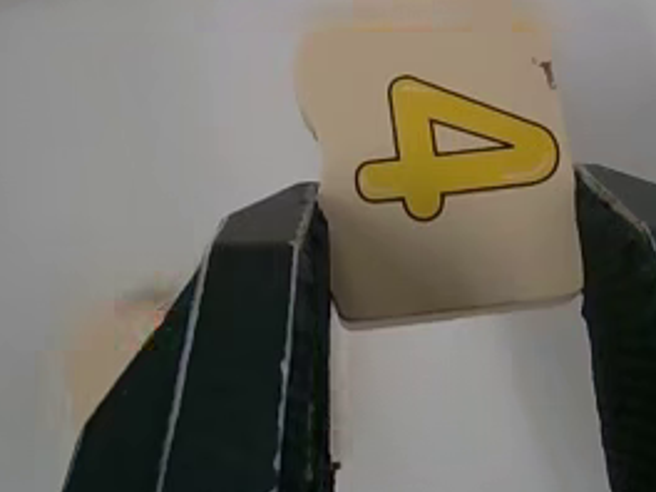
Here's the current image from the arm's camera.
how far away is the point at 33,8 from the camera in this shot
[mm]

approx. 153 millimetres

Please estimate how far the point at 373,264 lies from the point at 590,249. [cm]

approx. 2.1 centimetres

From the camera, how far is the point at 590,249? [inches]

approx. 3.7 inches

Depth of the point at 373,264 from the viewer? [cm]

approx. 9.7 centimetres

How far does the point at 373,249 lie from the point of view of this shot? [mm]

approx. 98 millimetres

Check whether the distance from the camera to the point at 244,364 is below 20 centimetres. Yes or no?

yes

